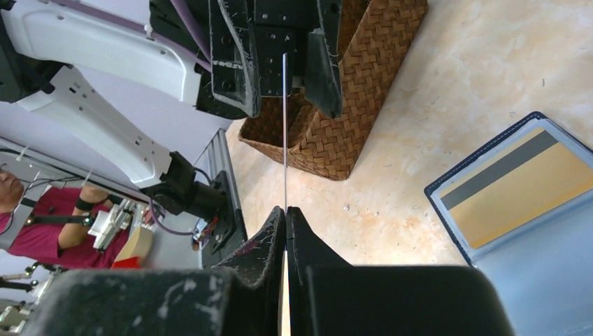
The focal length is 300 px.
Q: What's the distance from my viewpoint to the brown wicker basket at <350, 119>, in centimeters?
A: approximately 34.3 centimeters
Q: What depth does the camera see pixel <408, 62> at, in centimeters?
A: approximately 36.7 centimeters
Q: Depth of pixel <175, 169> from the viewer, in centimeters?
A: approximately 51.0 centimeters
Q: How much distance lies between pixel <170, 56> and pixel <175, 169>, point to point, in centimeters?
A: approximately 24.3 centimeters
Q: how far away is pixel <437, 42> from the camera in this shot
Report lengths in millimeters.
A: approximately 345 millimeters
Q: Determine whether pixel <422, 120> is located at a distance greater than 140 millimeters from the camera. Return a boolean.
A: true
